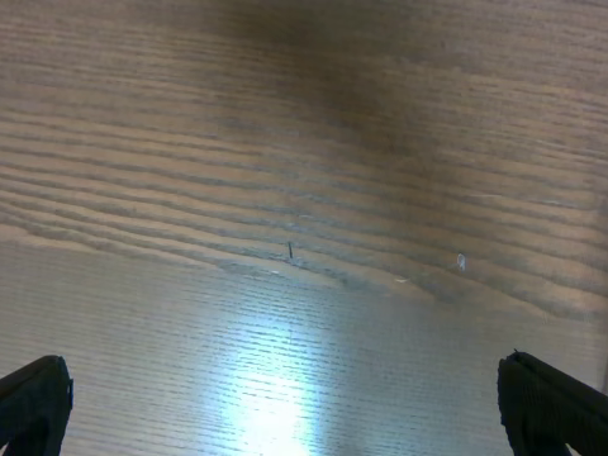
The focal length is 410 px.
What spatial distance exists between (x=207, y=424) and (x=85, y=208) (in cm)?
16.4

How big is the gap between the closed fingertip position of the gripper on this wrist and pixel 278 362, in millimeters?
184

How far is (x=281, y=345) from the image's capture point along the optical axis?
0.27 meters

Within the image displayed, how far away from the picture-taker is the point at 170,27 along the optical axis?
25.3 centimetres

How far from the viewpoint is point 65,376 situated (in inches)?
3.43

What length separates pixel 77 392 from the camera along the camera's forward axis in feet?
0.29

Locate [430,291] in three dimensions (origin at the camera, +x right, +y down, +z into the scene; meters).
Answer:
(0.081, 0.041, 0.265)

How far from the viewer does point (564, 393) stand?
7.2cm

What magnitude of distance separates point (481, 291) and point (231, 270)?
6.38 inches

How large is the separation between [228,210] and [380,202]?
0.10 metres

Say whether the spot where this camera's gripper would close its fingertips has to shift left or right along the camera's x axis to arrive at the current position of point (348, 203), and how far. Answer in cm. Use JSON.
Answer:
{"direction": "right", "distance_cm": 3.0}

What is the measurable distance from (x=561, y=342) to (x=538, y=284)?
0.04 meters

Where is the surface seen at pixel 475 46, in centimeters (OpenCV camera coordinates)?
(10.5, -11.2, 25.2)

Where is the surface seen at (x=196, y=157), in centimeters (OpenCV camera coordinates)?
(-6.8, -4.4, 25.9)

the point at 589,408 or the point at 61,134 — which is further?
the point at 61,134

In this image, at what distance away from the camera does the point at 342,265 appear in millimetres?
264

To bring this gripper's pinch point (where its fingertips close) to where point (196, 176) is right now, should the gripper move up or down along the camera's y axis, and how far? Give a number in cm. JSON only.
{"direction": "up", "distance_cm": 6.6}

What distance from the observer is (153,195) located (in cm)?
26.1

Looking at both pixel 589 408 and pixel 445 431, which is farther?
pixel 445 431

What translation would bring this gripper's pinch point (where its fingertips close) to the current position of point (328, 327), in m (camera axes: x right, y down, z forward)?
(0.017, 0.031, 0.173)

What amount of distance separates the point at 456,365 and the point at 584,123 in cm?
17.3

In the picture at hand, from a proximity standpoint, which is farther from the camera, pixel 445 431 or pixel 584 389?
pixel 445 431

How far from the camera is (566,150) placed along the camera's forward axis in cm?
25.7

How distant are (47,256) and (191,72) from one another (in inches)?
5.96

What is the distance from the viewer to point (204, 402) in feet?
0.90
